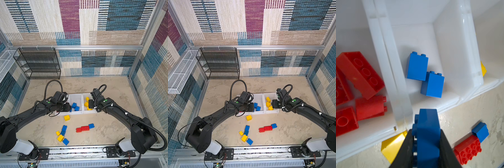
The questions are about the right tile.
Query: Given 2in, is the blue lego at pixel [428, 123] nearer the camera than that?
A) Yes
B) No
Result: B
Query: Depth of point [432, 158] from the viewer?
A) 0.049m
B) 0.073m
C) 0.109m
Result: B
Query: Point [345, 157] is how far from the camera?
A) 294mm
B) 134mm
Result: B
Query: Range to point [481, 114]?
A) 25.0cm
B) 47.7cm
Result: A
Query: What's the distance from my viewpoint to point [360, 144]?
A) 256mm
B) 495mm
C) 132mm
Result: C
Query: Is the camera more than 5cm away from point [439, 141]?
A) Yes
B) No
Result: A
